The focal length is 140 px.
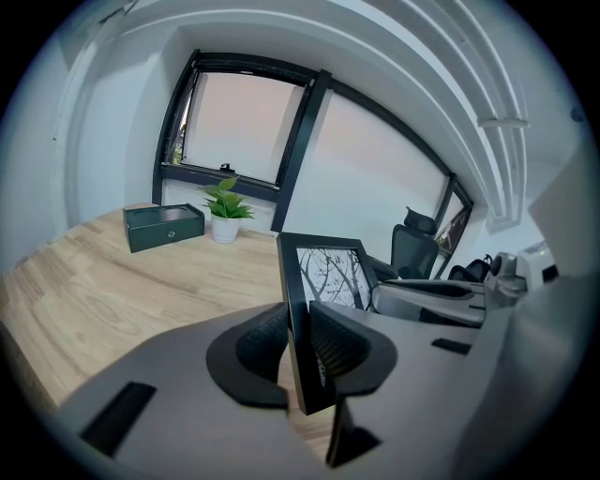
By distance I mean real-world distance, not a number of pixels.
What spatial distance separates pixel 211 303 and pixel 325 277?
0.234 metres

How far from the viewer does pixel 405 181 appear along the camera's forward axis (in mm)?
1022

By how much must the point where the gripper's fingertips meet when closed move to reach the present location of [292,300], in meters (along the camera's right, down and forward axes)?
(-0.015, 0.000, 0.005)

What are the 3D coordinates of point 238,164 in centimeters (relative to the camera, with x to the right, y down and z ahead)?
(-42.0, -50.5, 86.2)

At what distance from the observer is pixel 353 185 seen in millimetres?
961

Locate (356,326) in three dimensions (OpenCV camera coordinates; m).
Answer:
(0.033, 0.052, 0.071)

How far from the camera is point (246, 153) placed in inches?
32.92

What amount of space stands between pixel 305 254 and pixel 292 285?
0.033 metres

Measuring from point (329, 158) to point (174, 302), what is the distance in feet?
3.364

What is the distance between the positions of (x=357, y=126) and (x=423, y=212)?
1092 mm

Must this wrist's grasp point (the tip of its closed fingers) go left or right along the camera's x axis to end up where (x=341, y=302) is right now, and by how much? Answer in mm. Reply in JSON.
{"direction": "right", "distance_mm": 33}

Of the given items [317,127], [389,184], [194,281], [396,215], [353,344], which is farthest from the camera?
[396,215]

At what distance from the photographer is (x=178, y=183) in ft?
2.407

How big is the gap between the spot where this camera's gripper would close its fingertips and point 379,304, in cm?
6.4

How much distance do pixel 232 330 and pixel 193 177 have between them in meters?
0.999

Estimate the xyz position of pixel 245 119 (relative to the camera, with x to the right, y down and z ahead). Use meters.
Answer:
(-0.357, -0.774, 0.728)

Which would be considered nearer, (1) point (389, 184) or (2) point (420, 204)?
(1) point (389, 184)

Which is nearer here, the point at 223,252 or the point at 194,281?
the point at 194,281

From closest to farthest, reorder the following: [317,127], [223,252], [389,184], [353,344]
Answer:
[353,344], [223,252], [317,127], [389,184]

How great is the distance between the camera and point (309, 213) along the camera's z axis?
3.212 feet

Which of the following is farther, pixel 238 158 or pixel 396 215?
pixel 396 215

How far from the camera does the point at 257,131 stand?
0.780 metres

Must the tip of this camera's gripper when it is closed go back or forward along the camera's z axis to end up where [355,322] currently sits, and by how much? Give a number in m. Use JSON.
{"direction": "back", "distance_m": 0.035}

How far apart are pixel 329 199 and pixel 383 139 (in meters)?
0.656

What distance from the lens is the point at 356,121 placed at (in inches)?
30.84

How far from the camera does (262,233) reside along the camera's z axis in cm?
60.2

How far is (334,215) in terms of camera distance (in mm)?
1017
